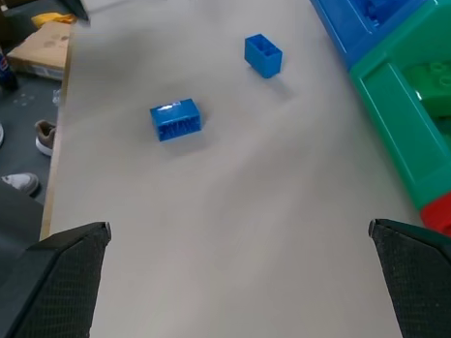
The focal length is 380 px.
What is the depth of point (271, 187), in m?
0.256
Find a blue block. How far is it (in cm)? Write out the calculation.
Position in the image: (262, 54)
Opposite edges: (246, 38), (278, 71)
Size in pixels = √((278 - 246)² + (71 - 38)²) = 46 px
Physical size ≈ 3.7 cm
Distance from the camera = focal length · physical size / size in pixels = 380 · 3.7 / 46 = 30.6 cm
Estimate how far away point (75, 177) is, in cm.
26.7
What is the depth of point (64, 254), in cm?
7.5
